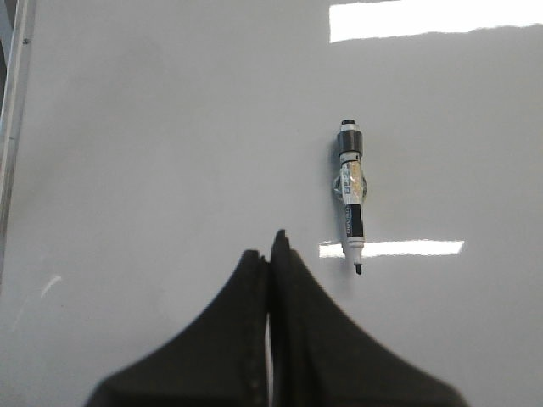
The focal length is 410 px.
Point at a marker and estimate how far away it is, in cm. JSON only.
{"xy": [349, 136], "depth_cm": 37.1}
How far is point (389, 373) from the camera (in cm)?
6.3
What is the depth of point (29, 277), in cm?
38.4
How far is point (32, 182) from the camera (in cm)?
40.7
